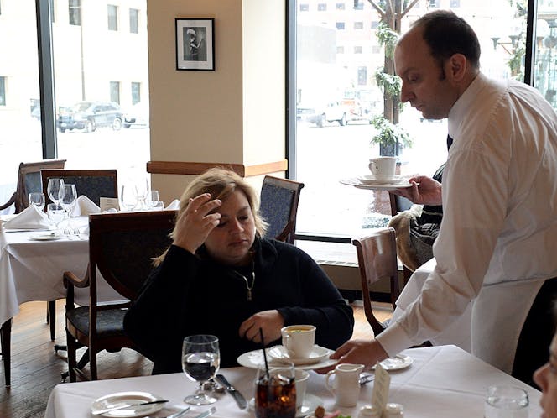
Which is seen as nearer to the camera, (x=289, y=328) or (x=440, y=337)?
(x=289, y=328)

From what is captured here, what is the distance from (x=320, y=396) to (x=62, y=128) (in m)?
5.89

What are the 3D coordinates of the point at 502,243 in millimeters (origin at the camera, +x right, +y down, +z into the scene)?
(633, 98, 2162)

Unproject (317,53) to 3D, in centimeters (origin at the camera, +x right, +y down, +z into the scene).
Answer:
(32, -126, 637)

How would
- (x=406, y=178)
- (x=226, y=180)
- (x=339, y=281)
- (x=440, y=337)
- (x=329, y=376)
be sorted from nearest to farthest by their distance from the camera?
1. (x=329, y=376)
2. (x=226, y=180)
3. (x=440, y=337)
4. (x=406, y=178)
5. (x=339, y=281)

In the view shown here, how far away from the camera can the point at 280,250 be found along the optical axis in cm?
245

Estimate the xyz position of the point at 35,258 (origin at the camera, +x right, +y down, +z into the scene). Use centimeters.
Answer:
(-124, 26, 410)

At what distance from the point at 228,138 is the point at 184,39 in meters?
0.81

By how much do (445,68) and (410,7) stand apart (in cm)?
406

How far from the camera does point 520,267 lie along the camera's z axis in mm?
2139

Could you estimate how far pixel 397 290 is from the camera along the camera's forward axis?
3.47 metres

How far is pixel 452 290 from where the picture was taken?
1.94 m

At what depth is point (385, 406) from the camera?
5.07 feet

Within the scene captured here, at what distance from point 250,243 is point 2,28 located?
5.77 m

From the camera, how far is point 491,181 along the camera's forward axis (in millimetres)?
2009

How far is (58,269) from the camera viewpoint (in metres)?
4.13

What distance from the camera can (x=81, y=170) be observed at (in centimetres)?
558

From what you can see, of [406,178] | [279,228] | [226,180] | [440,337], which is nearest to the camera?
[226,180]

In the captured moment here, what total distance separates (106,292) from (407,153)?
3.02m

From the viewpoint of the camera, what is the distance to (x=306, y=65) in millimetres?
6409

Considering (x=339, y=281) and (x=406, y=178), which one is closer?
(x=406, y=178)

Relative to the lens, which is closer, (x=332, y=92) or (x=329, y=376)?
(x=329, y=376)

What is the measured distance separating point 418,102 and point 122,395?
1.16 metres
